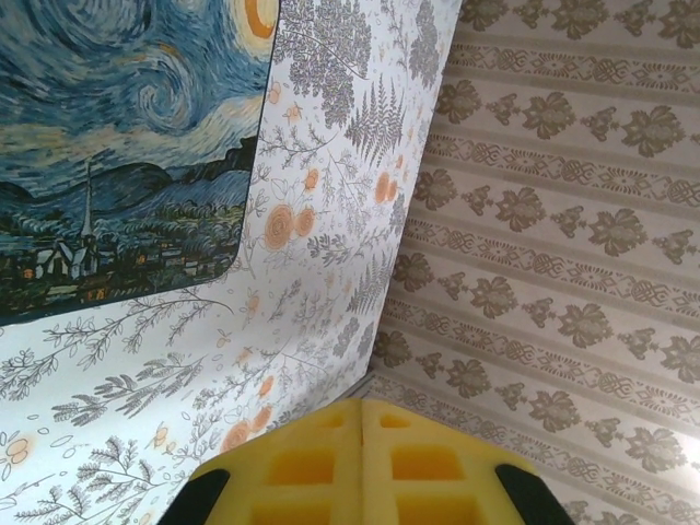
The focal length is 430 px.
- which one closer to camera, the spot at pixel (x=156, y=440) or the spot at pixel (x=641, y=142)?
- the spot at pixel (x=156, y=440)
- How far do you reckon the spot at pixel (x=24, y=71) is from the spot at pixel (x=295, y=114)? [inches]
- ~9.5 inches
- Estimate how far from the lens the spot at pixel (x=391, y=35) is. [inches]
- ~17.2 inches
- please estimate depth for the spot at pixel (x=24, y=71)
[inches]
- ~3.9 inches
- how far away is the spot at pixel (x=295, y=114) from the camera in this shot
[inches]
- ~13.0 inches
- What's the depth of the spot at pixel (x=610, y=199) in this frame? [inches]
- ~23.5 inches
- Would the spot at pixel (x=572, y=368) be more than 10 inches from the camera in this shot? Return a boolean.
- true
